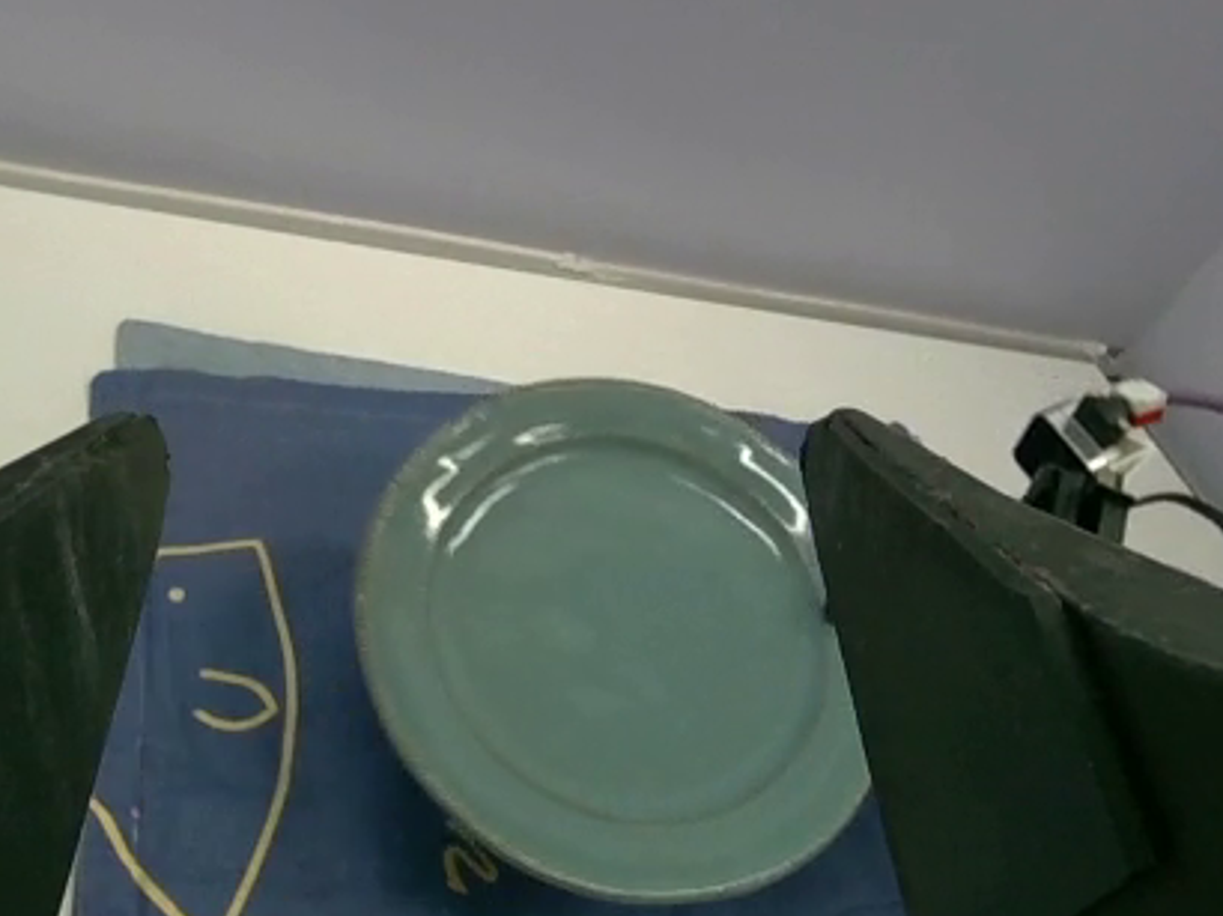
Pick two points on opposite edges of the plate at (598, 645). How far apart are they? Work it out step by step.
True span ≈ 20.5 cm
Edge pixels: (536, 387), (658, 898)
Span in pixels = √((658 − 536)² + (898 − 387)²) = 525 px
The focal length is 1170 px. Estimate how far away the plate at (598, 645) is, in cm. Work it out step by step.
Depth = focal length × true span ÷ span in pixels = 1170 × 20.5 ÷ 525 = 45.7 cm
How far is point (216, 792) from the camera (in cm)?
45.2
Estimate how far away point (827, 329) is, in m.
0.885
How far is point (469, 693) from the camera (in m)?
0.440
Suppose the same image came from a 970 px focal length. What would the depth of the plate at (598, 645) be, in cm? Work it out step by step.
Depth = focal length × true span ÷ span in pixels = 970 × 20.5 ÷ 525 = 37.9 cm
